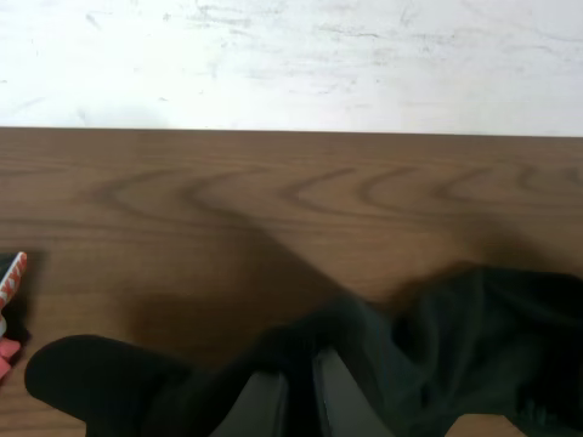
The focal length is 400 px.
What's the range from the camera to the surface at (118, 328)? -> From the viewpoint of this photo, the surface at (118, 328) is 346 mm away.
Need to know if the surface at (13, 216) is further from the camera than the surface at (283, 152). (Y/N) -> N
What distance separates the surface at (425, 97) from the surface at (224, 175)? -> Going straight from the surface at (425, 97) to the surface at (224, 175) covers 278 mm.
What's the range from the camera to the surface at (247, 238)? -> The depth of the surface at (247, 238) is 418 mm.
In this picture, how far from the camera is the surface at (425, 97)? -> The surface at (425, 97) lies at roughly 506 mm from the camera.
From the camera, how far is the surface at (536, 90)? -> The surface at (536, 90) is at a depth of 523 mm.
